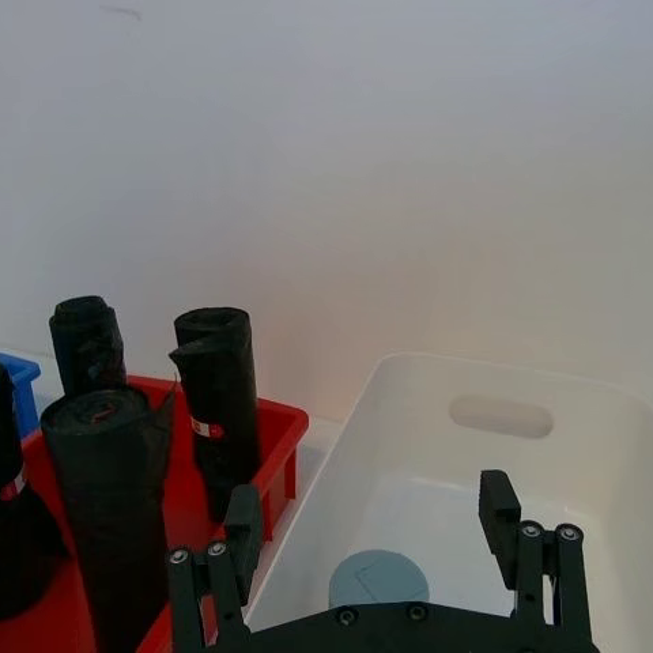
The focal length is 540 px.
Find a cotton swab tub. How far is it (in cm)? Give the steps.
Position in the image: (380, 582)
Opposite edges: (330, 580), (424, 573)
Apparent size = sqrt((424 - 330)^2 + (580 - 573)^2) = 94 px
Physical size ≈ 4.7 cm
Distance = focal length * physical size / apparent size = 540 * 4.7 / 94 = 27.0 cm
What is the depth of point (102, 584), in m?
0.26
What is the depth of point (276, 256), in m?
0.48
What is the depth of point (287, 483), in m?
0.41
